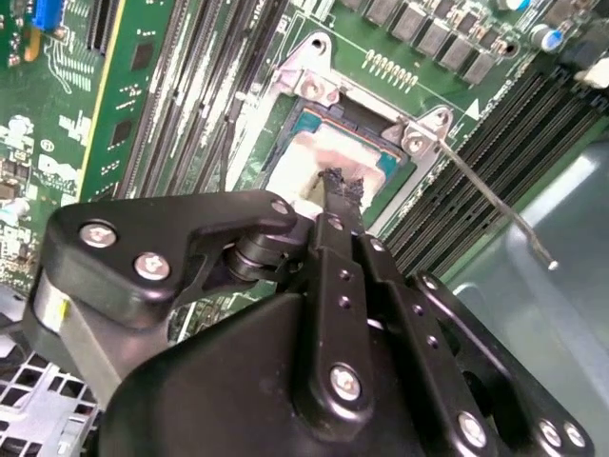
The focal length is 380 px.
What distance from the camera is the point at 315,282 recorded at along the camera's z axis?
8.7cm

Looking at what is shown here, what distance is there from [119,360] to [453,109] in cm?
14.1

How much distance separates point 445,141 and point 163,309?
0.429 ft

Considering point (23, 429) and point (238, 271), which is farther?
point (23, 429)

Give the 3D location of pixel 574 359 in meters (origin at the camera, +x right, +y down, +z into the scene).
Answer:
(0.096, 0.047, 0.132)

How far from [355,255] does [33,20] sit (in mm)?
129

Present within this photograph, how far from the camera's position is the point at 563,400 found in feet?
0.426

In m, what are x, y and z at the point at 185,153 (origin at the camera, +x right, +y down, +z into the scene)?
(-0.049, -0.030, 0.157)

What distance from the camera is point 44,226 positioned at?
0.599 ft

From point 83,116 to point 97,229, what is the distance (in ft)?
0.341

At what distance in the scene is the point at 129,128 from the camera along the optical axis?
140mm

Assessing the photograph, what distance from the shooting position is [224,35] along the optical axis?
0.131 metres

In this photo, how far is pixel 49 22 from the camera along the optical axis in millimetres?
125

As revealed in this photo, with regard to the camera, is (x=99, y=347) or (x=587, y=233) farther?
(x=587, y=233)

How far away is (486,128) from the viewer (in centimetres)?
15.1

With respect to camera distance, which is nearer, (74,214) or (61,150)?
(74,214)

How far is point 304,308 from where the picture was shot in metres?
0.084

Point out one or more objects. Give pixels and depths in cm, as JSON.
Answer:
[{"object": "cpu", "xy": [318, 152], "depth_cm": 15.0}]
